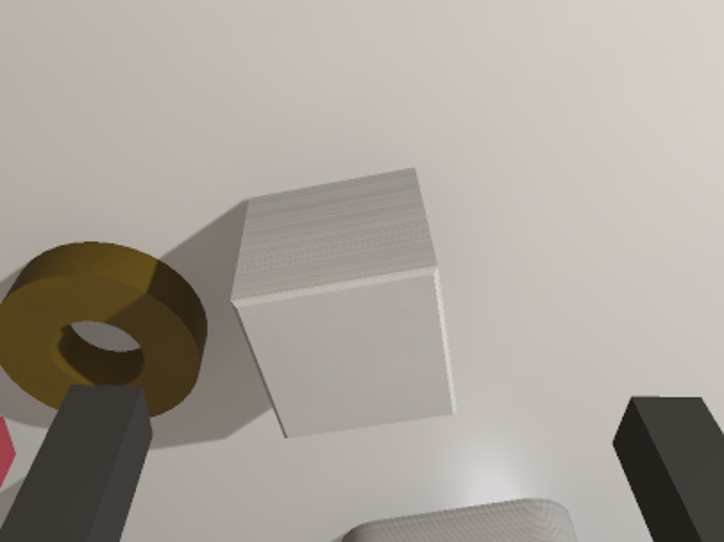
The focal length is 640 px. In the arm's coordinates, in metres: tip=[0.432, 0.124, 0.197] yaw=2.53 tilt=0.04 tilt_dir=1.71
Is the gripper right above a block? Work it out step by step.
Block: at (344, 304)
Spot straight below the gripper: (362, 168)
Gap right in the picture ≈ -0.006 m
Gap up in the picture ≈ -0.010 m
Picture right, in the arm's axes = (cos(yaw), sin(yaw)) = (cos(2.53), sin(2.53)) = (-0.819, 0.574)
Picture up, in the arm's axes = (-sin(yaw), cos(yaw)) = (-0.574, -0.819)
Move = gap right × picture right + gap up × picture up = -0.006 × (-0.819, 0.574) + (-0.010) × (-0.574, -0.819) = (0.011, 0.005) m
New position = tip + move = (0.432, 0.124) + (0.011, 0.005) = (0.443, 0.129) m
Distance to move = √(0.011² + 0.005²) = 0.012 m
Lined up (within 0.02 m)? 0.012 < 0.02, so yes
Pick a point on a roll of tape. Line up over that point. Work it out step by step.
Roll of tape: at (104, 296)
Spot straight below the gripper: (362, 168)
Gap right in the picture ≈ -0.083 m
Gap up in the picture ≈ -0.038 m
Picture right, in the arm's axes = (cos(yaw), sin(yaw)) = (cos(2.53), sin(2.53)) = (-0.819, 0.574)
Picture up, in the arm's axes = (-sin(yaw), cos(yaw)) = (-0.574, -0.819)
Move = gap right × picture right + gap up × picture up = -0.083 × (-0.819, 0.574) + (-0.038) × (-0.574, -0.819) = (0.090, -0.017) m
New position = tip + move = (0.432, 0.124) + (0.090, -0.017) = (0.522, 0.107) m
Distance to move = √(0.090² + (-0.017)²) = 0.092 m
Already lined up (within 0.02 m)? 0.092 ≥ 0.02, so no
